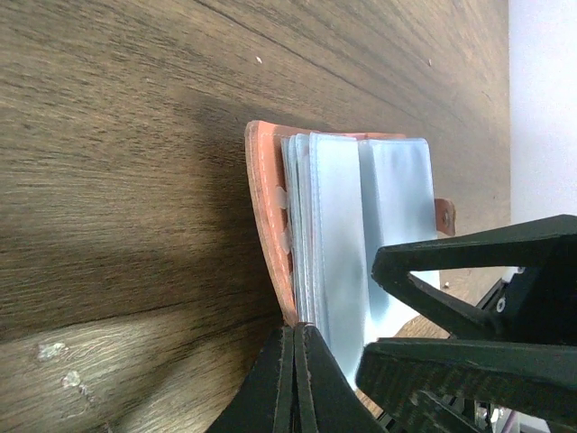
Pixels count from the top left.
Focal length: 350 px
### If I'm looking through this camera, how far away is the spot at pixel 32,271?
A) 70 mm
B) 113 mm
A) 70 mm

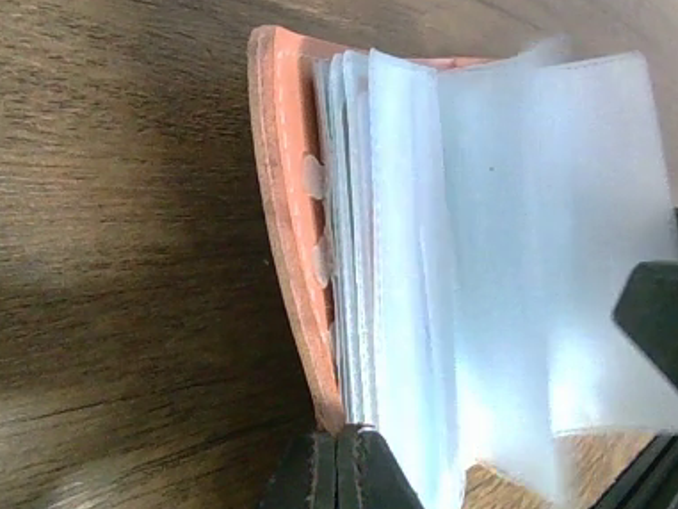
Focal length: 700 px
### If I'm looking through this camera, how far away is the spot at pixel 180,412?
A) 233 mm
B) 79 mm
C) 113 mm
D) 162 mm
C) 113 mm

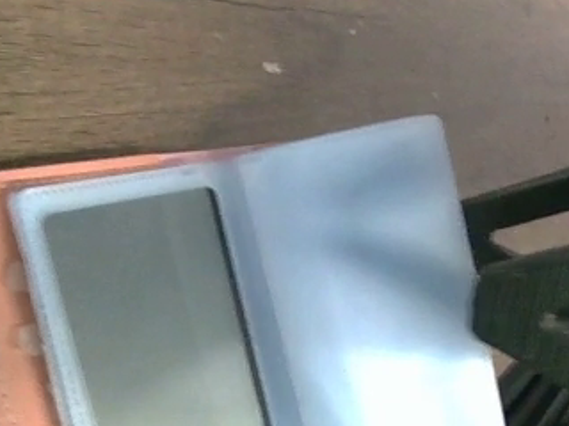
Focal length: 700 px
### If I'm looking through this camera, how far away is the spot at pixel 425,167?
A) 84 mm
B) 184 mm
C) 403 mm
B) 184 mm

